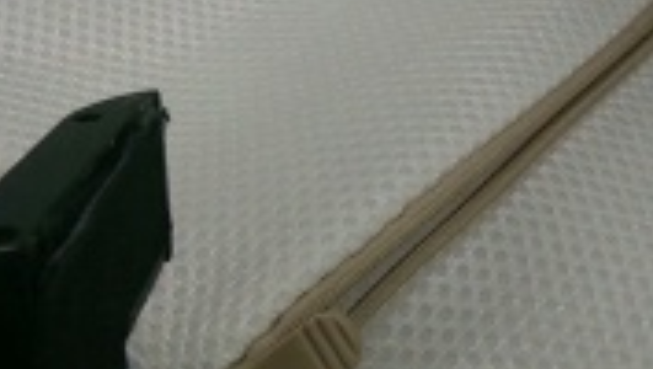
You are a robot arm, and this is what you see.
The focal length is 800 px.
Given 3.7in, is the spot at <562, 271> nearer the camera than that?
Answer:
no
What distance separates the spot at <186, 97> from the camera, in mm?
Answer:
199
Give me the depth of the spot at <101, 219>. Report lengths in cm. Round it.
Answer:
8
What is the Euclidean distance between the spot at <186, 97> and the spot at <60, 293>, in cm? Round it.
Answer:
13
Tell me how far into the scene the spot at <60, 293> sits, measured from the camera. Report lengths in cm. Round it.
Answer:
7
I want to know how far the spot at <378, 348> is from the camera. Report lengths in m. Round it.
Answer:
0.16
